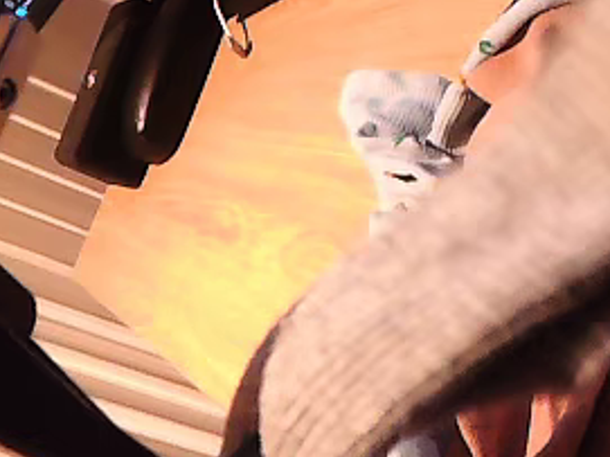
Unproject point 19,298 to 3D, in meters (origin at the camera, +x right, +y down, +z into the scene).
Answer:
(-0.056, 0.014, 0.198)

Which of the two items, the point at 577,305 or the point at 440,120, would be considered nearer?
the point at 577,305

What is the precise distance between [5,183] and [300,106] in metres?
0.497

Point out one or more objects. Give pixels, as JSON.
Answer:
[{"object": "grey sock", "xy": [599, 140]}]

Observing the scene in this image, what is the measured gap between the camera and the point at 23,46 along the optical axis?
0.673 feet

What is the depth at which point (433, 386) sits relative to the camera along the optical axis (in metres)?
0.100

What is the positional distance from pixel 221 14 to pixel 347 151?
31.8 centimetres

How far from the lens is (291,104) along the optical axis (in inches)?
27.10

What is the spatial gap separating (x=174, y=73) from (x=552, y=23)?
499 mm

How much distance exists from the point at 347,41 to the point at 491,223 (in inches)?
21.81

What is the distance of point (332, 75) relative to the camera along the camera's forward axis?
647mm

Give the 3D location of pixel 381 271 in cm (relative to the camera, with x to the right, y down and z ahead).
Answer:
(0.8, 0.5, 10.7)

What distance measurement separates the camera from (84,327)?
1.097 m

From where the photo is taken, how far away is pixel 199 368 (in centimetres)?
66.1

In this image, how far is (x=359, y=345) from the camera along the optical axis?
0.104 metres

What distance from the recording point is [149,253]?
2.731 ft
